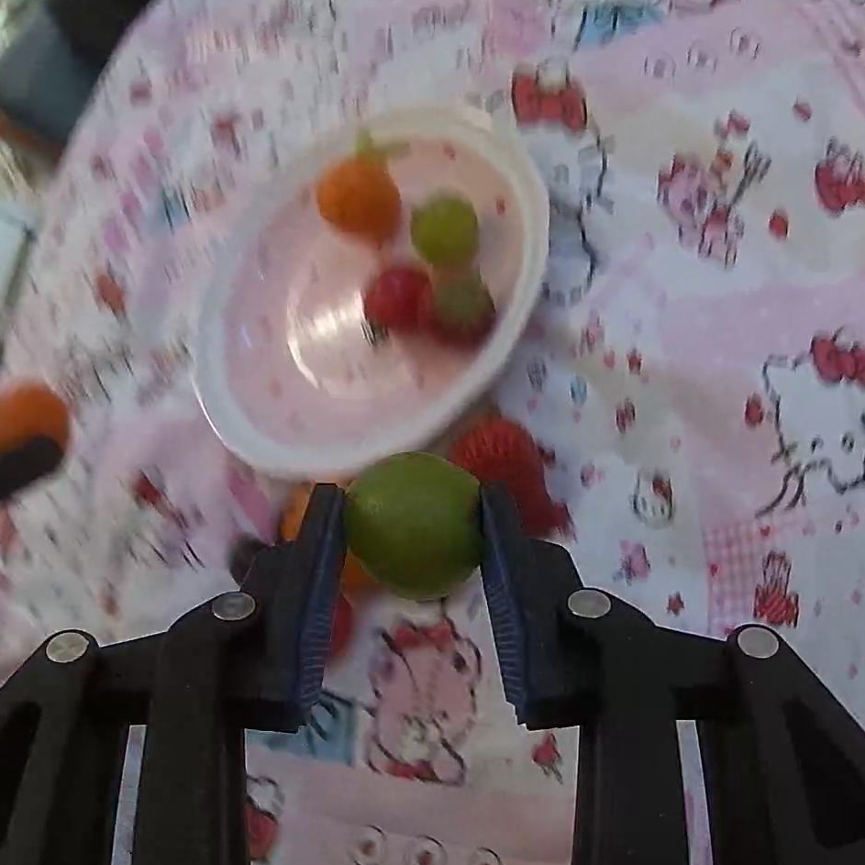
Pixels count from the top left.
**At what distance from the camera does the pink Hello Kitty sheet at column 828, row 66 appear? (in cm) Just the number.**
16.7

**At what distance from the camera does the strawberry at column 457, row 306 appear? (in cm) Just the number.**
21.7

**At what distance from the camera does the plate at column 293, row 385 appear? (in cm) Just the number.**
28.2

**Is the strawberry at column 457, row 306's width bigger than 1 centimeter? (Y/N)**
Y

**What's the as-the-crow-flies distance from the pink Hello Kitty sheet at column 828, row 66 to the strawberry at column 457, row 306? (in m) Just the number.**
0.197

